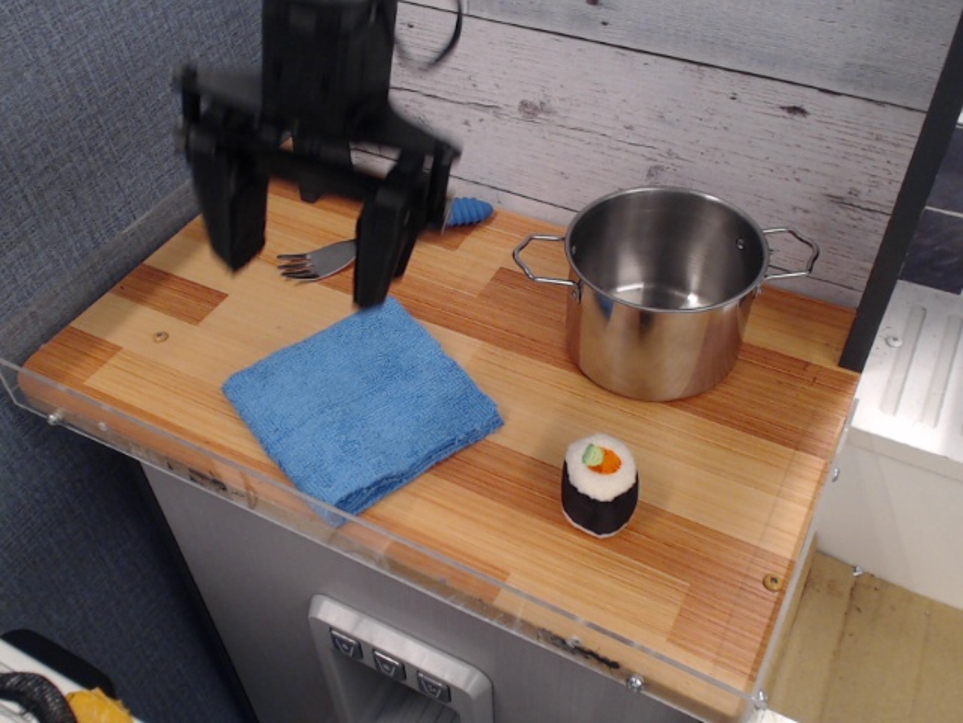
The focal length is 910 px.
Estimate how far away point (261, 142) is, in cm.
32.2
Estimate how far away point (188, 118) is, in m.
0.32
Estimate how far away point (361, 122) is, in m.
0.31
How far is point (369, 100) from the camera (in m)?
0.31
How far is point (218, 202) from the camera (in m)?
0.32
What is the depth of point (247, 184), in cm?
33.8
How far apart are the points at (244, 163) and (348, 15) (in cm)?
7.3
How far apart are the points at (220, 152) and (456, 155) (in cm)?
8.2
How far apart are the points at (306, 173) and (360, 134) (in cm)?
2.8
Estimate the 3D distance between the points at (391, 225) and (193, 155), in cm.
7.4
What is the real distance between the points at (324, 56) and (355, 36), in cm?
1.2
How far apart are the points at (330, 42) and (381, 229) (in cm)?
6.2
